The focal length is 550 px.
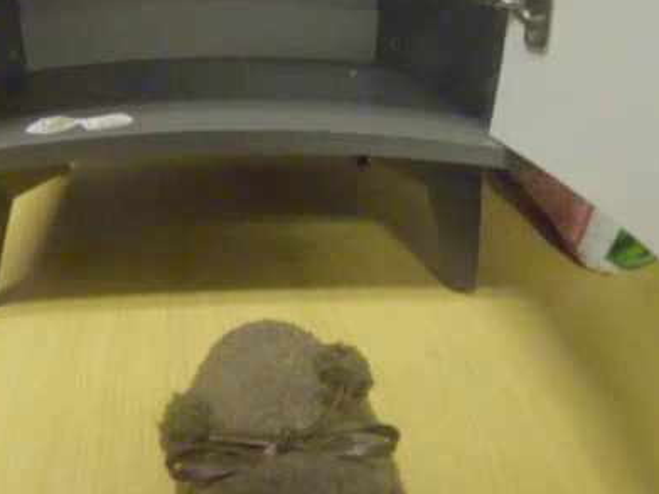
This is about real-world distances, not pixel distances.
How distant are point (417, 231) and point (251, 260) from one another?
14.9 centimetres

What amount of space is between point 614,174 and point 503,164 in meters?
0.093

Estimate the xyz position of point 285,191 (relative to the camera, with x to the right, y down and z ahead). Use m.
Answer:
(-0.038, -0.060, 0.513)

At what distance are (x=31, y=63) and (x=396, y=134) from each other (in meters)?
0.401

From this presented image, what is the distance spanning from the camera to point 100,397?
25.1 cm

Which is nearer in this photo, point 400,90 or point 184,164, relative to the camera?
point 400,90

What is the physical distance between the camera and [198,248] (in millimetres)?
399

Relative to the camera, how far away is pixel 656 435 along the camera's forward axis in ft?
0.917

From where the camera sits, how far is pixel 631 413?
29.4 centimetres

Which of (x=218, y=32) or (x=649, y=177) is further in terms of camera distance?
(x=218, y=32)

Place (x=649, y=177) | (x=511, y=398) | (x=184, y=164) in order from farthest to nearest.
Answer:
(x=184, y=164)
(x=511, y=398)
(x=649, y=177)

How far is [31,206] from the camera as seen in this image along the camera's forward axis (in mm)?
455

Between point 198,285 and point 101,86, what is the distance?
198mm

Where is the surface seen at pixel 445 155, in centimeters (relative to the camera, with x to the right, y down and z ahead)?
(6.7, -6.2, 31.0)

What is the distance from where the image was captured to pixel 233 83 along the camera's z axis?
1.330 feet

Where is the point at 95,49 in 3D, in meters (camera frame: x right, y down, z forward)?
(-0.216, -0.247, 0.501)

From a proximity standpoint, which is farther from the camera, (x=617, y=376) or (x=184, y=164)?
(x=184, y=164)

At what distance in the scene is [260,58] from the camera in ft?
1.778

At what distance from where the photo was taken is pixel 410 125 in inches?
12.82

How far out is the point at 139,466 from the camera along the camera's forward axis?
0.705 feet

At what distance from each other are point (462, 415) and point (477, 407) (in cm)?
1.3

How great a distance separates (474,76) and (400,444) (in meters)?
0.281

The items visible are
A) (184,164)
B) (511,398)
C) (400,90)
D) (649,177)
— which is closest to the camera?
(649,177)
